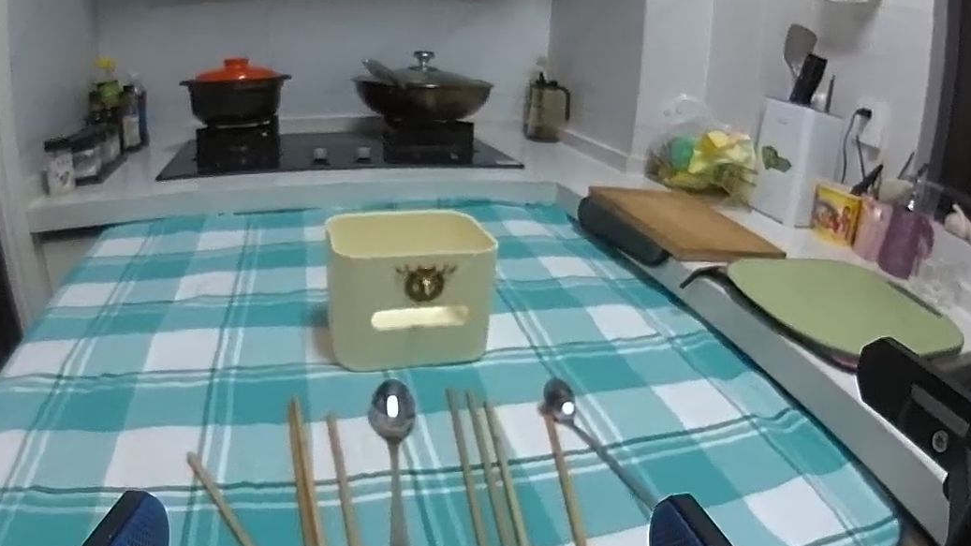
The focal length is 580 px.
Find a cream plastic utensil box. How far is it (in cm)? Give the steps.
Position in the image: (407, 277)
Edge pixels: (328, 292), (493, 287)
Span in the image = √((493 − 328)² + (292 − 287)²) = 165 px
True span ≈ 16.1 cm
Distance = focal length × true span ÷ span in the image = 580 × 16.1 ÷ 165 = 56.6 cm
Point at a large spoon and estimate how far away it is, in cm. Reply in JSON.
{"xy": [391, 408], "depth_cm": 49.6}
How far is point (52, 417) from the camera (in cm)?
47.9
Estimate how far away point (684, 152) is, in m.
1.040
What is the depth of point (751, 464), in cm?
45.3
